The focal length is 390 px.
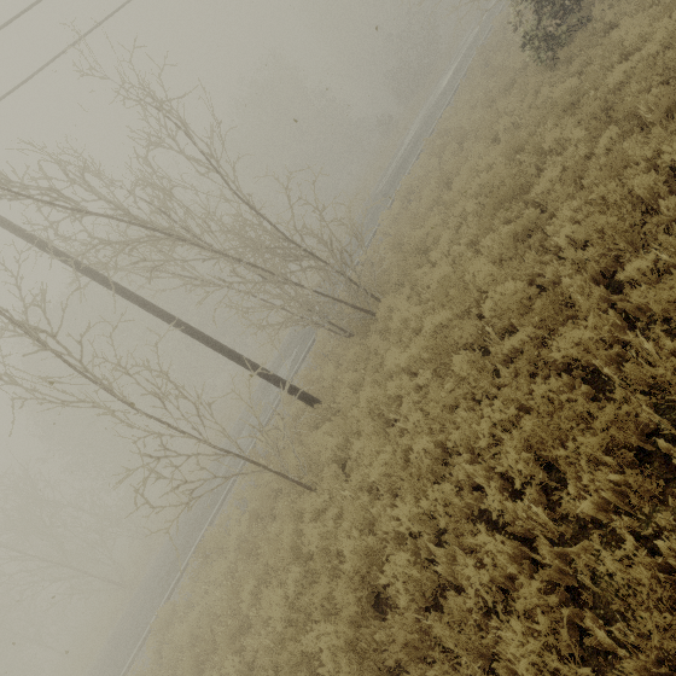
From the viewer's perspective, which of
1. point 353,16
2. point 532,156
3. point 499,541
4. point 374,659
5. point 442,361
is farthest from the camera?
point 353,16

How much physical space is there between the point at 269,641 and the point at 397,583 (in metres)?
3.53

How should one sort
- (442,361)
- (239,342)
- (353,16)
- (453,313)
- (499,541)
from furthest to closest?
(353,16) > (239,342) > (453,313) > (442,361) > (499,541)

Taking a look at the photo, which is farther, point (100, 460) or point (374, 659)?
point (100, 460)

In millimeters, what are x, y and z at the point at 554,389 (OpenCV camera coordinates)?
(2565, 593, 4637)

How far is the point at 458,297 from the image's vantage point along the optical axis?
7.28 meters

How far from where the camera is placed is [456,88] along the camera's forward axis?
2068 cm

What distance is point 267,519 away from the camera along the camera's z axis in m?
10.5

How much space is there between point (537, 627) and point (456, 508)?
1.85 meters

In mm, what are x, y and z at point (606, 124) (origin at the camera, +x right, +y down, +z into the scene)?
(4555, -3628, 6412)

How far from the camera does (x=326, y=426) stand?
943cm

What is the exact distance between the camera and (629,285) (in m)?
4.78

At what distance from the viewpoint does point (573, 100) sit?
26.9 feet

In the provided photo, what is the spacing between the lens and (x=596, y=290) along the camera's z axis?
15.9 feet

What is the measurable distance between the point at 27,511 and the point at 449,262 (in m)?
26.4

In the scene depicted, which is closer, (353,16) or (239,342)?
(239,342)

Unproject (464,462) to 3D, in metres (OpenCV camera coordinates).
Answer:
(1.66, 1.63, 5.21)

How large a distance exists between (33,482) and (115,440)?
9285 millimetres

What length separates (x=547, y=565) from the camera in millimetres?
3828

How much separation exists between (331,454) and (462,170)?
27.7 feet

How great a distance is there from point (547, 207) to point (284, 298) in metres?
7.03

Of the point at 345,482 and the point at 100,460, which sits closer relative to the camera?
the point at 345,482

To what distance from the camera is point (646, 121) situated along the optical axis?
228 inches
